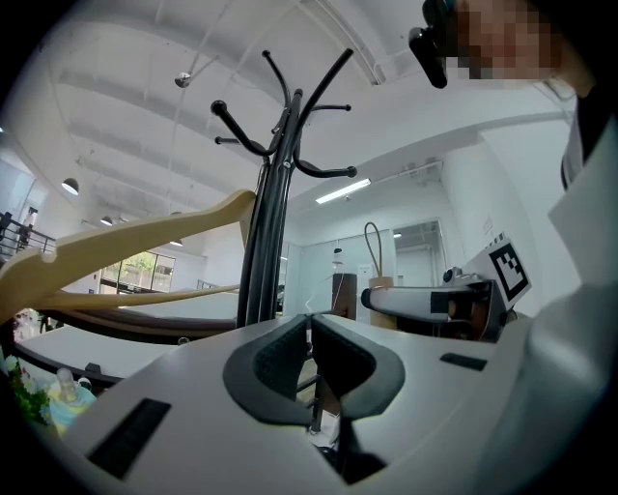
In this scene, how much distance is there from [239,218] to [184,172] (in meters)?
4.193

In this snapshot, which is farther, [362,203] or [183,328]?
[362,203]

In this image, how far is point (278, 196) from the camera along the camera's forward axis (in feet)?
0.647

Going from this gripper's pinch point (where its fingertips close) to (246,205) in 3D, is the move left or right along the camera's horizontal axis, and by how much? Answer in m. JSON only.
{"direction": "left", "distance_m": 0.094}

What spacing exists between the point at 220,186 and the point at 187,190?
1.002m

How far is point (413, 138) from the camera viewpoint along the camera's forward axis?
880mm

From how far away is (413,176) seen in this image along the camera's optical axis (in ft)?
7.893

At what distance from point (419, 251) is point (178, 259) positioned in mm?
7710

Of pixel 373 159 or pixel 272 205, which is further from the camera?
pixel 373 159

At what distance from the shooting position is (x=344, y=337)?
72 millimetres

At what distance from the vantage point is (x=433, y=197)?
2175 millimetres

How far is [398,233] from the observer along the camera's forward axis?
268.7 cm

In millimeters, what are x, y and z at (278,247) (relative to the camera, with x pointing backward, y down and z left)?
(-185, 2, 38)

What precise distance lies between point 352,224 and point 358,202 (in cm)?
53.8

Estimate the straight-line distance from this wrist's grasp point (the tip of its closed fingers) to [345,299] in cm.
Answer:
98.8

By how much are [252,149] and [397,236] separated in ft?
10.661

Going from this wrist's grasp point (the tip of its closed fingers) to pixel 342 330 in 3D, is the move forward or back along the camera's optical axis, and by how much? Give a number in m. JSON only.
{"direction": "back", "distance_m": 0.030}

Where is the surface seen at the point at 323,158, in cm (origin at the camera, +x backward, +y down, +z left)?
(-153.2, -101.3, -18.0)

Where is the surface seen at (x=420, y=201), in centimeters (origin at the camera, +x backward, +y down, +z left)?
(-232.2, -84.4, -214.0)

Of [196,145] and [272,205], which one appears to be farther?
[196,145]

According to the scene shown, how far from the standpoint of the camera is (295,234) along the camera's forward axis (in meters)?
4.180

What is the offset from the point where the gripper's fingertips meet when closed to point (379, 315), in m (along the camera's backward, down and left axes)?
(-0.023, 0.019, -0.066)

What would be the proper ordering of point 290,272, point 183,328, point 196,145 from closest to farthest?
point 183,328 < point 196,145 < point 290,272

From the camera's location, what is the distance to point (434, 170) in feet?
6.844

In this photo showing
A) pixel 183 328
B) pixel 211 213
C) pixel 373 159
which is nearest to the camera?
pixel 211 213

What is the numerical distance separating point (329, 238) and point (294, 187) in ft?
6.414

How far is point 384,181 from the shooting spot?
9.169ft
